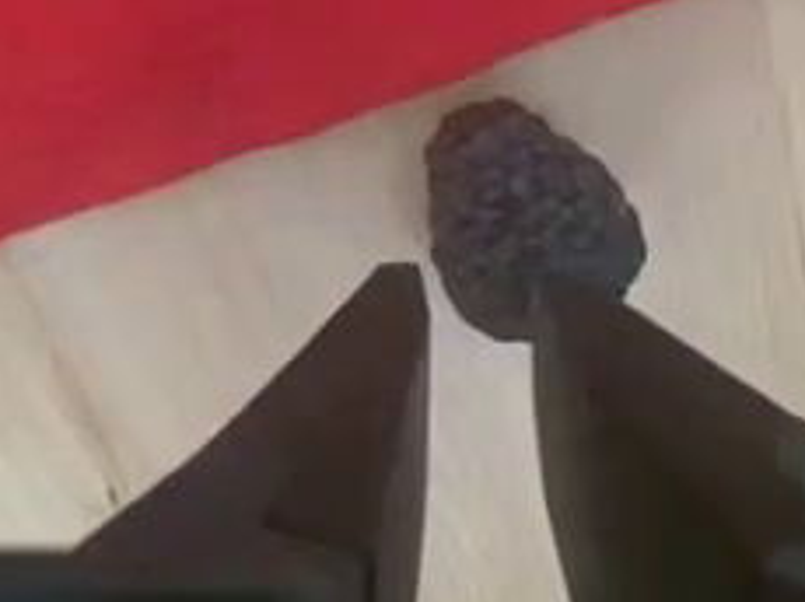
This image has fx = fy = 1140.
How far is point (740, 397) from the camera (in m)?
0.077
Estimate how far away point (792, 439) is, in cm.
7.1
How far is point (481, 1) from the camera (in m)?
0.128
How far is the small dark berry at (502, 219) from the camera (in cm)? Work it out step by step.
Actual size ≈ 2.2 cm
Endpoints: (428, 251), (611, 172)
Size in the image = √((611 - 428)² + (251 - 172)²) = 199 px
Distance = focal length · actual size / size in the image = 1140 · 2.2 / 199 = 12.6 cm
